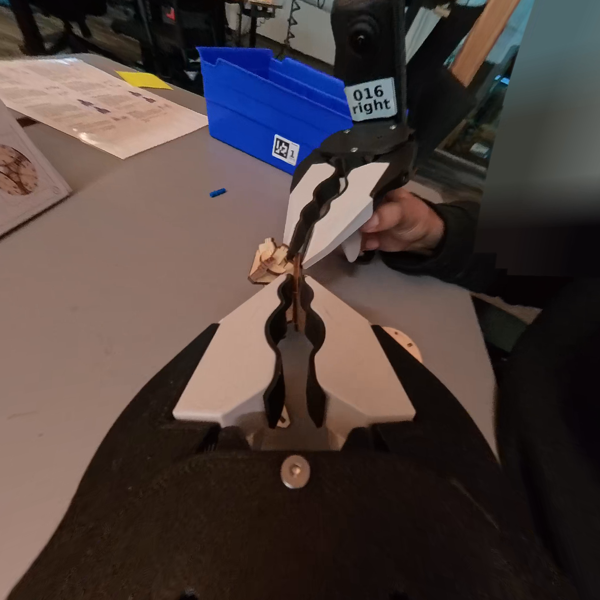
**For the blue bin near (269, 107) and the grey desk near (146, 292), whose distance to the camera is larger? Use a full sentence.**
In this photo, of the blue bin near (269, 107) and the grey desk near (146, 292), the more distant one is the blue bin.

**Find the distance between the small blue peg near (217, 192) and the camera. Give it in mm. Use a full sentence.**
The small blue peg near (217, 192) is at a depth of 311 millimetres.

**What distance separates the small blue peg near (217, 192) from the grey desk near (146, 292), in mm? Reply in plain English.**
Straight-line distance, the small blue peg near (217, 192) to the grey desk near (146, 292): 167 millimetres.

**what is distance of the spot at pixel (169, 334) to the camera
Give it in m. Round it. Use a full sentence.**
Seen from the camera, the spot at pixel (169, 334) lies at a depth of 0.19 metres.

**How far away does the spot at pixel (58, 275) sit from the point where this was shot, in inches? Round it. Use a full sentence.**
The camera is separated from the spot at pixel (58, 275) by 8 inches.

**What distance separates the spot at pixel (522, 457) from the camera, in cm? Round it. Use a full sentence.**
Along the camera's viewing axis, the spot at pixel (522, 457) is 19 centimetres out.

